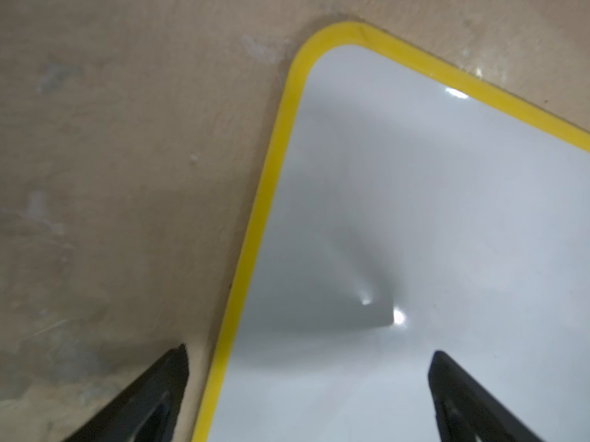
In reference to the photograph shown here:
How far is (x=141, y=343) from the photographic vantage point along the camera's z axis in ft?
0.33

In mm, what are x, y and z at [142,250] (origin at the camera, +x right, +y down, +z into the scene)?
(-52, 10, 94)

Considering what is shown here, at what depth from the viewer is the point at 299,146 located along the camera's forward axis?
8.9cm

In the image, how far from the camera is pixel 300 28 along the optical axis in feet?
0.27

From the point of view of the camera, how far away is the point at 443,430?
0.279 ft

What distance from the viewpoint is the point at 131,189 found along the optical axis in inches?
3.49

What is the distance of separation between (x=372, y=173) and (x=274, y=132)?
37 mm

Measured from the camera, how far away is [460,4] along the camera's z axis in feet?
0.28

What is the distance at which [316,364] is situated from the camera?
4.46 inches

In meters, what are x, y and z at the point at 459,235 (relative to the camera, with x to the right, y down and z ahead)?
(0.067, 0.005, 0.103)

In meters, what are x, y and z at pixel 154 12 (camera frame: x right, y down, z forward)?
(-0.040, -0.057, 0.078)

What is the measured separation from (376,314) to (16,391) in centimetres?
13.5

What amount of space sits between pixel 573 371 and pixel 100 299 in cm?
22.1

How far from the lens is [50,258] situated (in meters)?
0.09

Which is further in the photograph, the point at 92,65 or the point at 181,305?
the point at 181,305

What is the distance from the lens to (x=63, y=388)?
0.336 feet

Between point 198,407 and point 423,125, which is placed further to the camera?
point 198,407

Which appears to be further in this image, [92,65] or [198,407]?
[198,407]

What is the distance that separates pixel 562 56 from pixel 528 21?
0.064 feet

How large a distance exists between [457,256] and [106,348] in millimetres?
139

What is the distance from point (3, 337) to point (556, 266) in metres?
0.22
